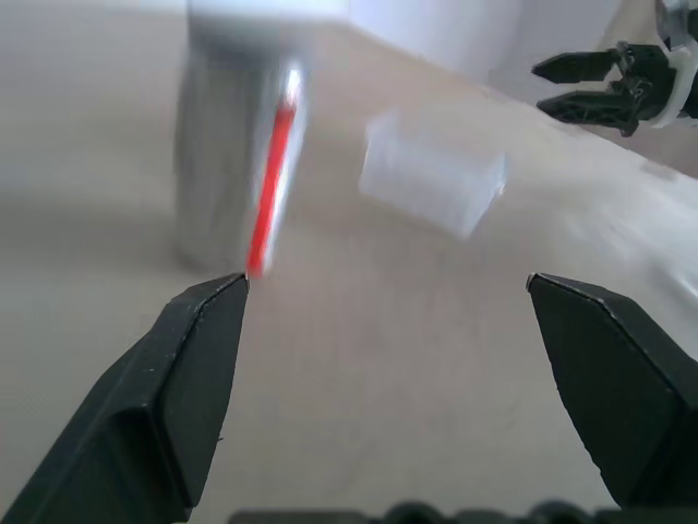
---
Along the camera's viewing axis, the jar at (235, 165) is 175 mm out.
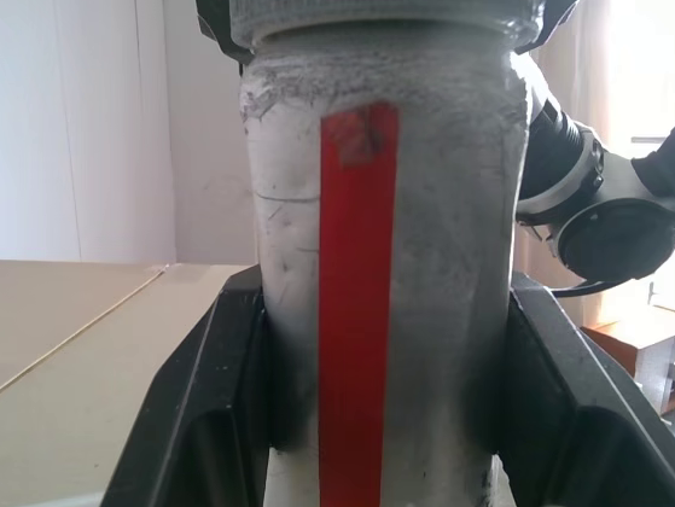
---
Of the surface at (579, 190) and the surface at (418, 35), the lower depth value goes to the surface at (418, 35).
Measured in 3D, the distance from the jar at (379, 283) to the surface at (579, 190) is 252 mm.
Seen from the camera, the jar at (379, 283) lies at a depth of 62 mm.
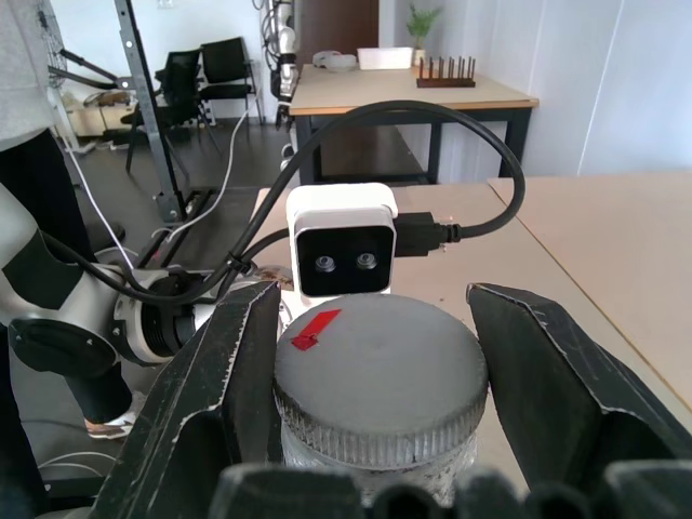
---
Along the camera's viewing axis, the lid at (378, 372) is 87 mm out.
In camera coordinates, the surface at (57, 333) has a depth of 272 mm.
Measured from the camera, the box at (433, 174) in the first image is 293 mm away.
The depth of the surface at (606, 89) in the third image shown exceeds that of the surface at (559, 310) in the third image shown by 863 mm.
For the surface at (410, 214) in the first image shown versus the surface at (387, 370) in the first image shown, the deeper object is the surface at (410, 214) in the first image shown.
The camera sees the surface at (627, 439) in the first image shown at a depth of 69 mm.
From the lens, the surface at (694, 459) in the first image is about 60 mm away.
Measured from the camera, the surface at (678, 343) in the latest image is 373 mm away.
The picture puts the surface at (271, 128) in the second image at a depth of 64 mm.
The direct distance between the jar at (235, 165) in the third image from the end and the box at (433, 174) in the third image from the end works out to 159 mm.
